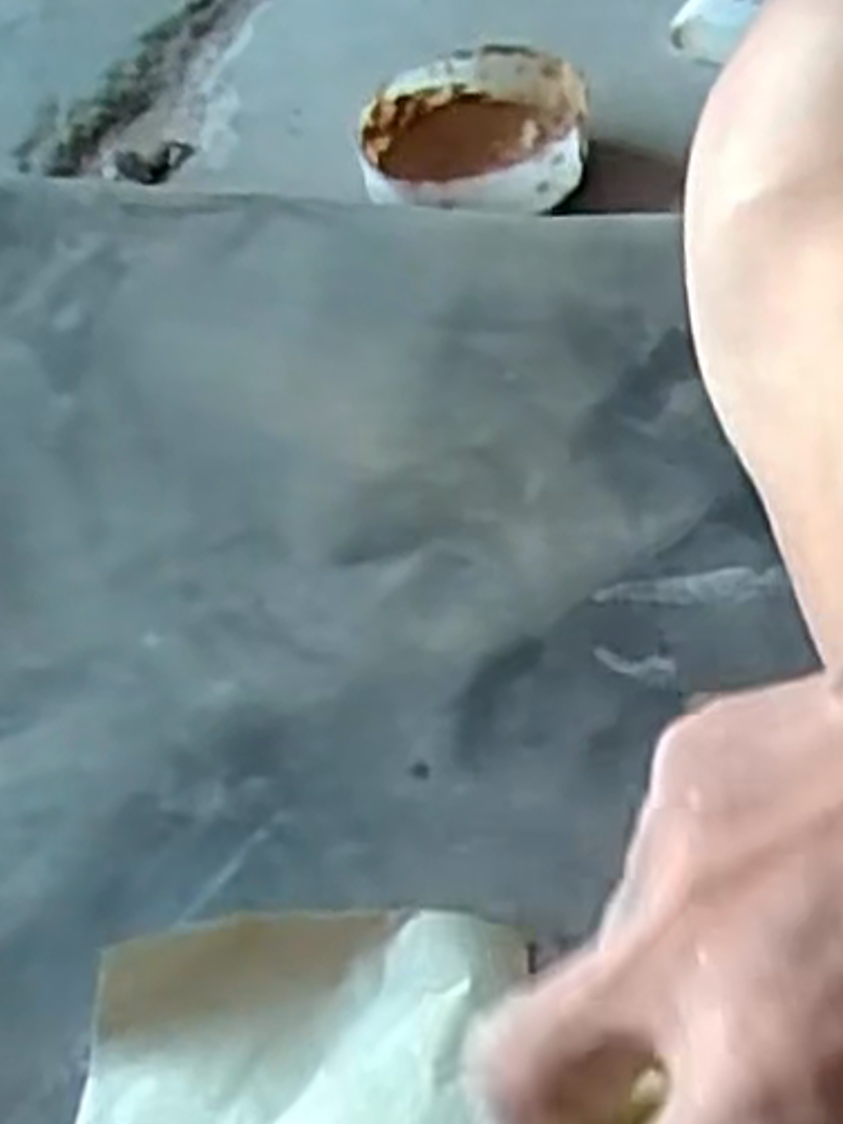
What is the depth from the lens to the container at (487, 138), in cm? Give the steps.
Opposite edges: (357, 128), (586, 128)
True span across the line of sight ≈ 9.8 cm
Apparent span = 586 − 357 = 229 px
Focal length ≈ 1670 px
Distance from the camera = focal length × true span ÷ apparent span = 1670 × 9.8 ÷ 229 = 71.5 cm
